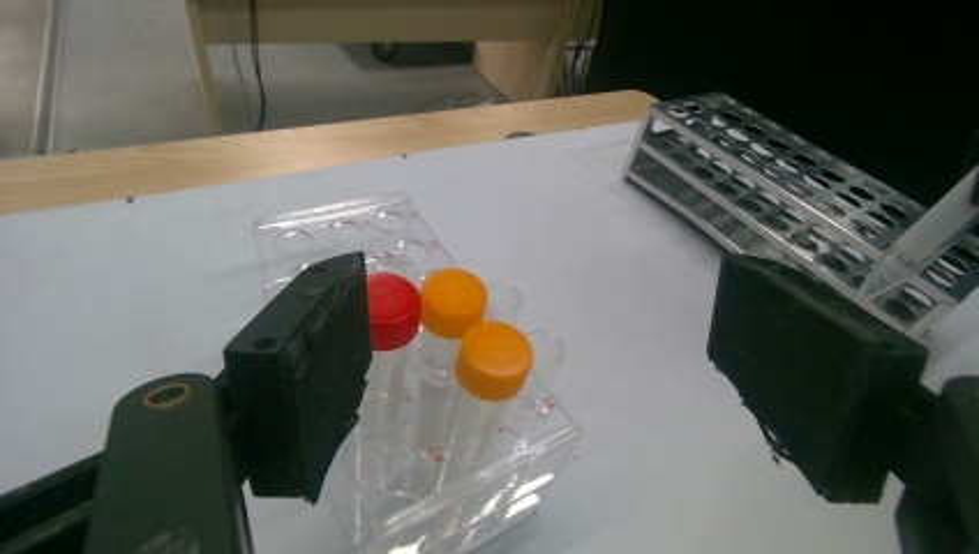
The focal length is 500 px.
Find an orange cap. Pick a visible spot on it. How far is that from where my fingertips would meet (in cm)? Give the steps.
Where the fingertips would meet: pixel (531, 310), depth ≈ 11.4 cm
Orange cap: pixel (495, 361), depth ≈ 13.7 cm
Ahead = object depth − fingertip depth = 13.7 − 11.4 = 2.3 cm
Right of the fingertips ≈ -0.8 cm
Down from the fingertips ≈ 1.5 cm
Straight-line distance = √(ahead² + right² + down²) = √(2.3² + (-0.8)² + 1.5²) = 2.9 cm
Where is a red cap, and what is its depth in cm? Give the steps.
Position in the image: (393, 294)
Edges: (393, 275), (393, 349)
Size in pixels = 349 − 275 = 74 px
True size ≈ 2.1 cm
Depth = focal length × true size ÷ size in pixels = 500 × 2.1 ÷ 74 = 14.2 cm
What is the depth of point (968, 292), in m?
0.287
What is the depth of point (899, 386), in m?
0.066
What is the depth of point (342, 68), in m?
2.092
